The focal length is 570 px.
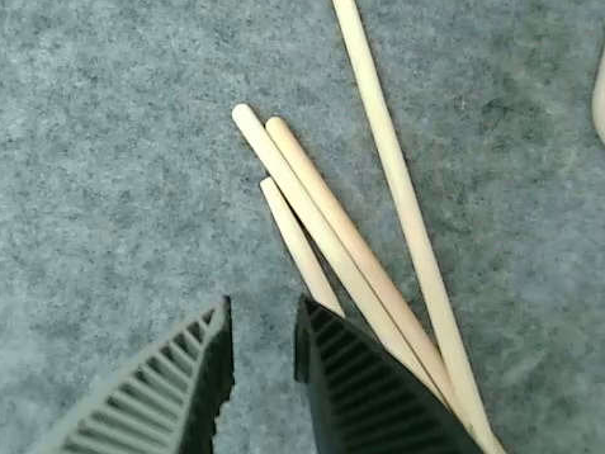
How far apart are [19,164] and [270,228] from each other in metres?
0.072

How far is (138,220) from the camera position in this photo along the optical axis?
0.158 meters

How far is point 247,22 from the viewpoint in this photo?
16.9cm

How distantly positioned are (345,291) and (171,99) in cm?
7.3

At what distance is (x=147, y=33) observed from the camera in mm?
167

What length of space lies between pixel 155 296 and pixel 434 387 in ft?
0.260

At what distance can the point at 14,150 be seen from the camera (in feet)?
0.528

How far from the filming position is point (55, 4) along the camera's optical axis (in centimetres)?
16.8

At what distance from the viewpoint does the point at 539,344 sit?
0.157 m

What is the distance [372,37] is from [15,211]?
112mm

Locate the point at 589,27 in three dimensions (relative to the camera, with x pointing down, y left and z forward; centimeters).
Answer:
(-5.9, -8.5, 17.2)

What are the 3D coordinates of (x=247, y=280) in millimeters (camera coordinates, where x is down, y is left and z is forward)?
(15, 15, 157)

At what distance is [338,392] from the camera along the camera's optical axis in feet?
0.321

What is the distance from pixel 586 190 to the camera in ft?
0.537

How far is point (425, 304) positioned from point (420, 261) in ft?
0.039

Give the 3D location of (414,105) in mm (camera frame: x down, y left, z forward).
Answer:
(-35, -32, 167)

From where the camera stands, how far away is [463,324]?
15.8 centimetres

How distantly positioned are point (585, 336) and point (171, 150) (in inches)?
4.95
